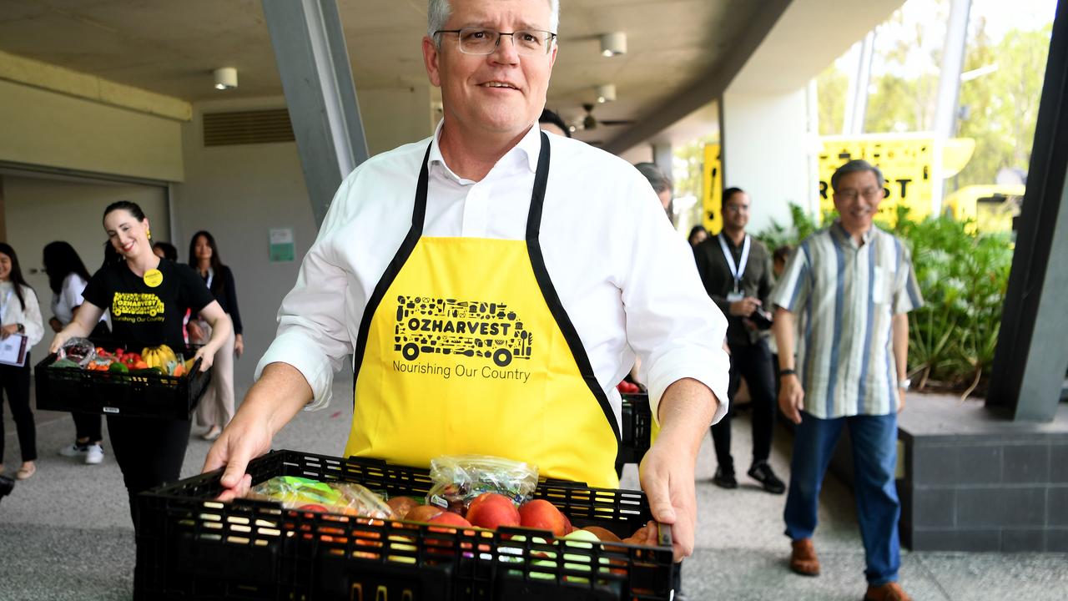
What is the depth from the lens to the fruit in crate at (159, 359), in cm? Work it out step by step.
Edge pixels: (142, 351), (182, 366)
Real size parallel to the image plane ≈ 21.2 cm
Apparent size = sqrt((182 - 142)^2 + (366 - 351)^2) = 43 px
Focal length ≈ 820 px
Depth = focal length * real size / apparent size = 820 * 21.2 / 43 = 404.3 cm
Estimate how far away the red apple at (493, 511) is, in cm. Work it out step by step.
Edge pixels: (465, 515), (520, 515)
Real size parallel to the image plane ≈ 8.7 cm
Apparent size = 520 - 465 = 55 px
Depth = focal length * real size / apparent size = 820 * 8.7 / 55 = 129.7 cm
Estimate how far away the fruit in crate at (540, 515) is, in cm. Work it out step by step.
Edge pixels: (518, 510), (569, 524)
Real size parallel to the image plane ≈ 8.6 cm
Apparent size = sqrt((569 - 518)^2 + (524 - 510)^2) = 53 px
Depth = focal length * real size / apparent size = 820 * 8.6 / 53 = 133.1 cm
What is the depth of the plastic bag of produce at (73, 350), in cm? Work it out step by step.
Edge pixels: (57, 353), (95, 353)
Real size parallel to the image plane ≈ 18.5 cm
Apparent size = 95 - 57 = 38 px
Depth = focal length * real size / apparent size = 820 * 18.5 / 38 = 399.2 cm
